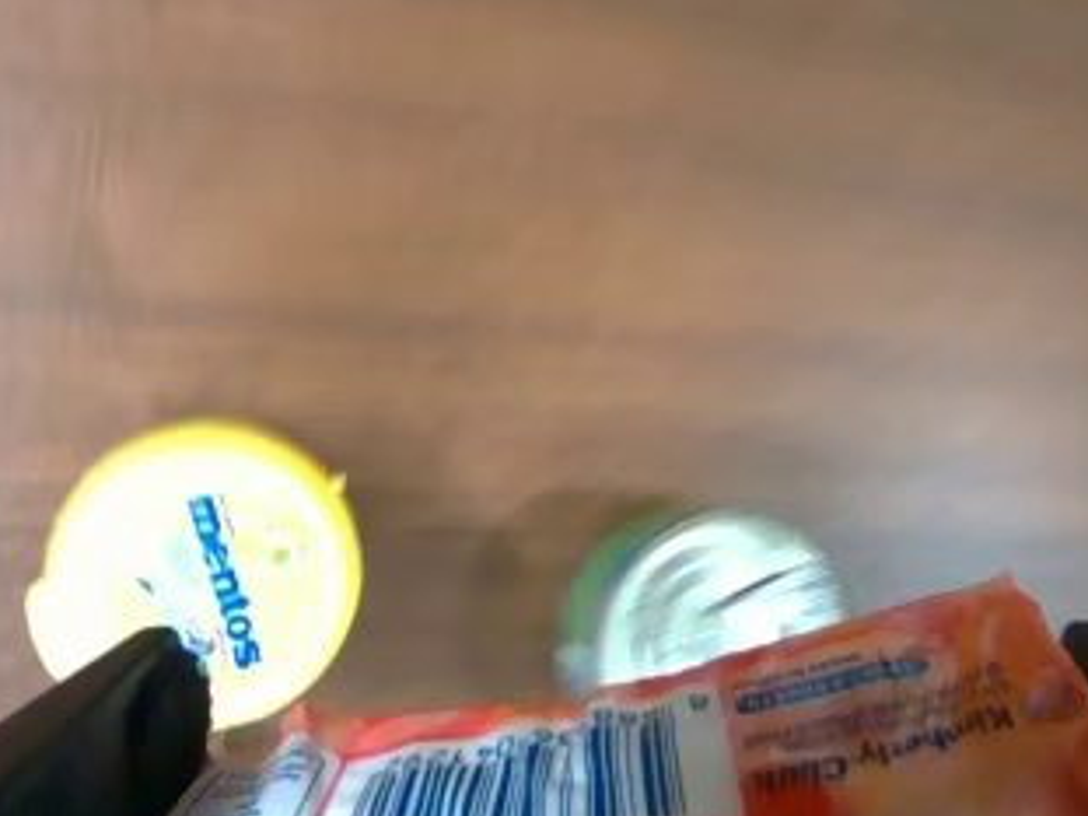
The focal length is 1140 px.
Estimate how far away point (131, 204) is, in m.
0.298
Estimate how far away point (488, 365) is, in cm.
32.5
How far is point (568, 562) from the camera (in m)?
0.327
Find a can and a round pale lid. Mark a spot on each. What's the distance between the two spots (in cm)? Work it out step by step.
Can: at (701, 586), depth ≈ 30.6 cm
Round pale lid: at (201, 548), depth ≈ 20.7 cm
Gap across the image ≈ 10.3 cm
Depth gap = 30.6 − 20.7 = 9.9 cm
Total distance = √(gap across the image² + depth gap²) = √(10.3² + 9.9²) = 14.3 cm
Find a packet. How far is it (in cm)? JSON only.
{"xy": [886, 768], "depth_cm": 7.4}
